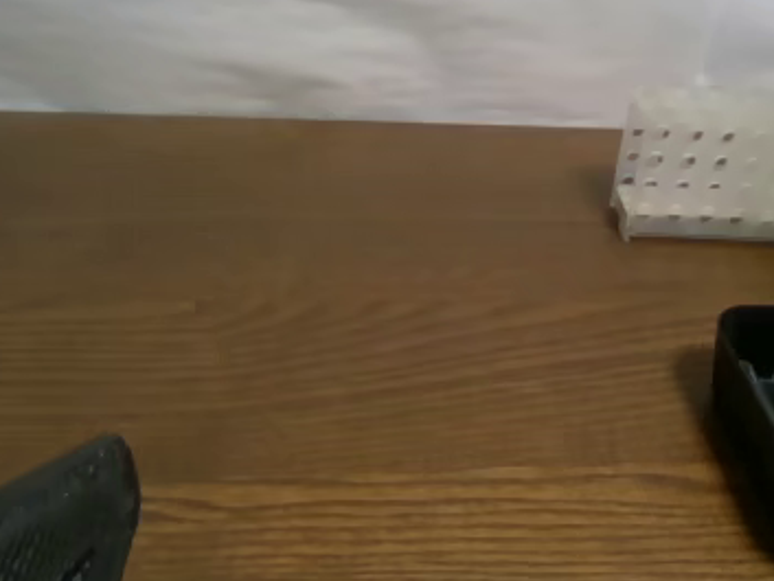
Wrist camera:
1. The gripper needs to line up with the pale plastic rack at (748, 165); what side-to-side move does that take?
Right 17.0 centimeters.
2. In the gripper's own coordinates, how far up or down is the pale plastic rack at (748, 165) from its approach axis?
Down 10.4 centimeters.
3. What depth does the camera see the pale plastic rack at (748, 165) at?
47.5 centimeters.
